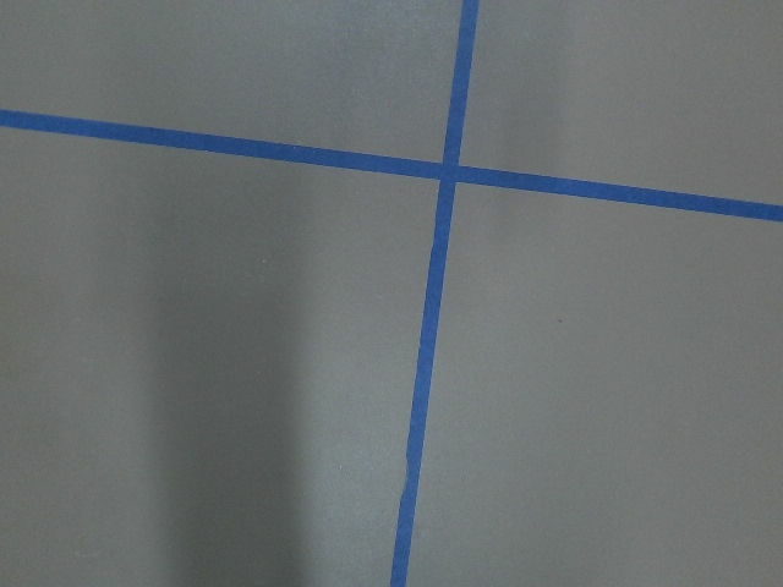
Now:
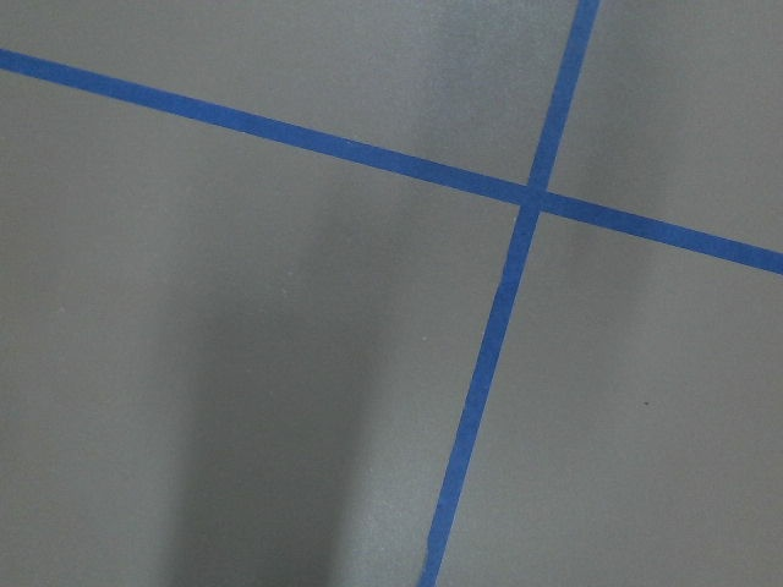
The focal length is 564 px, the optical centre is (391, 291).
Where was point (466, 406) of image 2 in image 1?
[421, 345]
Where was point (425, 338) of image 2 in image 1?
[380, 296]
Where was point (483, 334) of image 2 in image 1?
[426, 286]
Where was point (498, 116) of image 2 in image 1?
[412, 110]
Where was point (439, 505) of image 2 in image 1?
[411, 426]
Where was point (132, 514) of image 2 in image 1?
[165, 475]
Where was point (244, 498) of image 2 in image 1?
[254, 447]
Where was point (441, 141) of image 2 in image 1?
[369, 136]
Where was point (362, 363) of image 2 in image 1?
[333, 325]
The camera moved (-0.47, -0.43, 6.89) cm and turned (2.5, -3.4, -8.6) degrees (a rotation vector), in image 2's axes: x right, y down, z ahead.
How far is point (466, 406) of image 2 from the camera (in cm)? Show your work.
Same point in image 1: (421, 345)
Lens distortion: small
Corrected for the turn = (421, 345) rotated by (-2.5, 3.4, 8.6) degrees = (444, 377)
Shift in y = 377 − 406 = -29 px
Pixels from centre = 377 − 291 = 86 px
Depth = (focal length × move down − pixels from centre × move ahead) / shift = (564 × (-0.43) − 86 × 6.89) / (-29) = (-242.52 − 592.54) / (-29) = -835.06 / (-29) = 28.8 cm
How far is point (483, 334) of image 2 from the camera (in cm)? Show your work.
Same point in image 1: (426, 286)
Lens distortion: small
Corrected for the turn = (426, 286) rotated by (-2.5, 3.4, 8.6) degrees = (458, 318)
Shift in x = 458 − 483 = -25 px
Pixels from centre = 458 − 391 = 67 px
Depth = (focal length × move right − pixels from centre × move ahead) / shift = (564 × (-0.47) − 67 × 6.89) / (-25) = (-265.08 − 461.63) / (-25) = -726.71 / (-25) = 29.1 cm
